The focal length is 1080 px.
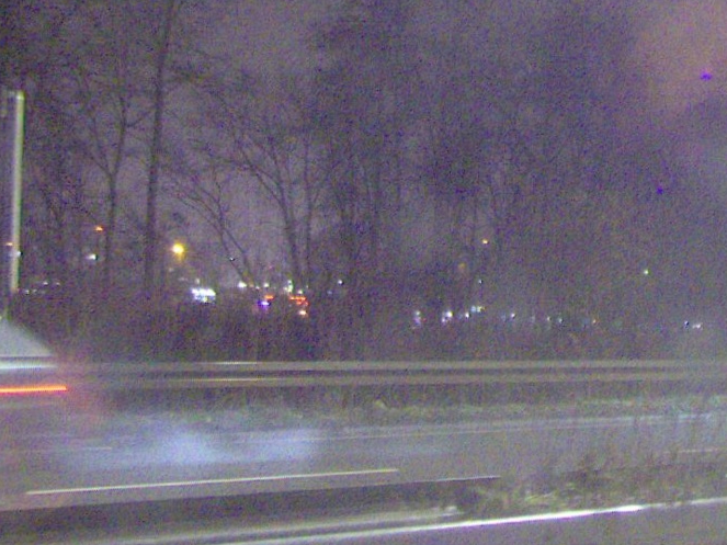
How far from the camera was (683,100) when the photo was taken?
47866 mm

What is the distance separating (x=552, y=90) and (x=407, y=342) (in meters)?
22.2

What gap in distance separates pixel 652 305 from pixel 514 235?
3.31 metres

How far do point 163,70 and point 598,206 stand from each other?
26555mm

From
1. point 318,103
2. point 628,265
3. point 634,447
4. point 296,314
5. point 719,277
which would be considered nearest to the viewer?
point 634,447

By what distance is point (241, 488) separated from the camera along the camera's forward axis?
8.66 metres

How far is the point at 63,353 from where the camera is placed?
10.2m

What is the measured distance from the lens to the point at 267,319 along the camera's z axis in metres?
17.4

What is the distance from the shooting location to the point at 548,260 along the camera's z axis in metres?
23.0

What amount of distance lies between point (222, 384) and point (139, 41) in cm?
2513

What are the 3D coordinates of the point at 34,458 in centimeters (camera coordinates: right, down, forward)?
(-268, 152, 994)

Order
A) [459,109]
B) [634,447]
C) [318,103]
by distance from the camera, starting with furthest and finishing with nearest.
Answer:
1. [318,103]
2. [459,109]
3. [634,447]

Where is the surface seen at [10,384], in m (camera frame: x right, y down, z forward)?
(-2.85, 0.91, 9.93)

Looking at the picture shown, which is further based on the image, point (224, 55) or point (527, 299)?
point (224, 55)

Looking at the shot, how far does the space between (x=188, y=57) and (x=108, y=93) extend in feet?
9.52

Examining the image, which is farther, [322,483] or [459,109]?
[459,109]

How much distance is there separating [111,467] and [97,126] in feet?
98.4

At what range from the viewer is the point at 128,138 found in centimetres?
4351

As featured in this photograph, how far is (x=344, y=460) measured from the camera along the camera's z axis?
10240mm

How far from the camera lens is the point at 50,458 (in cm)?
1010

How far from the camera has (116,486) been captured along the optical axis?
1006cm

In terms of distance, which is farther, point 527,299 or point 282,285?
point 527,299

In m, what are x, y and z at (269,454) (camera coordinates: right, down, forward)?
(-0.85, 1.68, 10.81)
